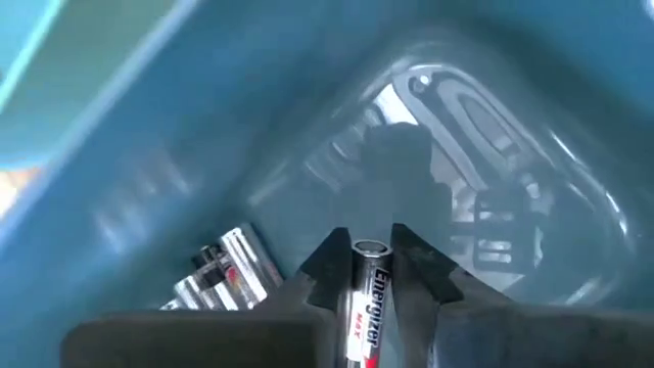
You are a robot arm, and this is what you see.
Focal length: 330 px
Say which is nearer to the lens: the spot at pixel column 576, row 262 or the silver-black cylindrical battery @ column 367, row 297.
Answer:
The silver-black cylindrical battery @ column 367, row 297 is in front.
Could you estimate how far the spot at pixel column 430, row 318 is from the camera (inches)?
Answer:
Close to 2.4 inches.
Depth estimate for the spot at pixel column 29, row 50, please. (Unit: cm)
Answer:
About 9.7 centimetres.
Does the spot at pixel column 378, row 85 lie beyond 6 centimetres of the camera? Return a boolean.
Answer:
True
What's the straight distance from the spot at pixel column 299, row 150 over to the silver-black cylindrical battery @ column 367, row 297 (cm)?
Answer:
Straight line: 6.3 centimetres.
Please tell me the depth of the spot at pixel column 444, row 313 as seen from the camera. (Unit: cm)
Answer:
Looks like 5.7 centimetres.
